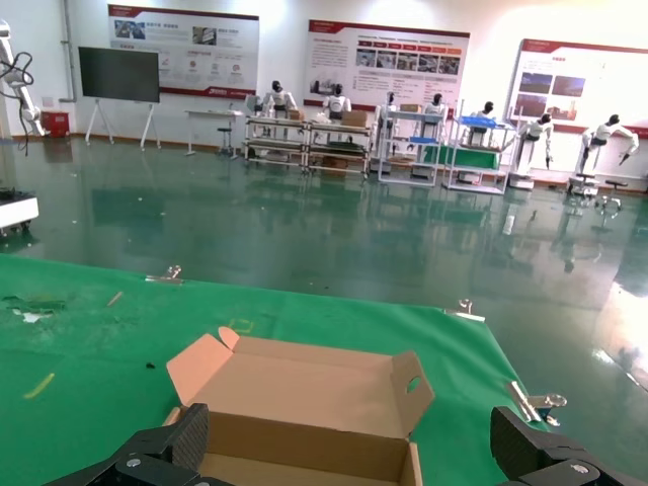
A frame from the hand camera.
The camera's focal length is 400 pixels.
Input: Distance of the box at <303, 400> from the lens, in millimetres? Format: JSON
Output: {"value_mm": 487}
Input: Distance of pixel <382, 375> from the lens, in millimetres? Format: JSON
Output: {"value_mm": 554}
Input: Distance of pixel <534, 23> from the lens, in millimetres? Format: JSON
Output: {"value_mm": 5093}
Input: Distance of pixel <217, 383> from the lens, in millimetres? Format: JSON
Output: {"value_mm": 497}
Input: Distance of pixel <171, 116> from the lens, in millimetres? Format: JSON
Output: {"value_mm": 6027}
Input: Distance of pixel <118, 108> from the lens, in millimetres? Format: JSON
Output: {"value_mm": 6037}
